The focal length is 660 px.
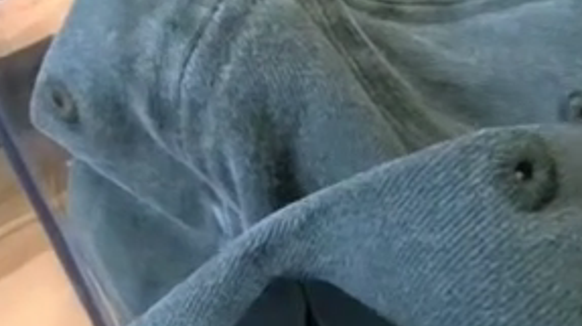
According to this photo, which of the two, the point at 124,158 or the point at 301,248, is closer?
the point at 301,248

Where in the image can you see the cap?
(372,94)

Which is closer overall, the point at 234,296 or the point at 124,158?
the point at 234,296

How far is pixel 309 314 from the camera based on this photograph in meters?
0.091

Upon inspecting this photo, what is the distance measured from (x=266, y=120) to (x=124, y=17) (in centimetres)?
3.3

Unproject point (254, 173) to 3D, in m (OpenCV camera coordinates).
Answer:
(-0.007, 0.002, 0.114)

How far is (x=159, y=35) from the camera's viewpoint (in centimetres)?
12.1

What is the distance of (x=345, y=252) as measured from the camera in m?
0.103

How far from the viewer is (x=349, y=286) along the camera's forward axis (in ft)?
0.337

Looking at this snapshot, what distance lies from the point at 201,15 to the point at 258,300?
56 mm

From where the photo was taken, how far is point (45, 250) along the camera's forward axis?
0.200 m

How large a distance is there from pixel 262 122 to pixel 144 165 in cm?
2.6

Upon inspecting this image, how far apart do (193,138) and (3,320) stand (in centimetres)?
11.3

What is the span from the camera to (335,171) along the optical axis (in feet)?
0.386

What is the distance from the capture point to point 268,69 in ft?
0.391

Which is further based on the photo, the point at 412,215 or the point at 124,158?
the point at 124,158

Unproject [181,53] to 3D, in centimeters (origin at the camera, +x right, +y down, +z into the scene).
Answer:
(-2.0, -2.0, 12.0)

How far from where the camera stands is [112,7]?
12.2 cm
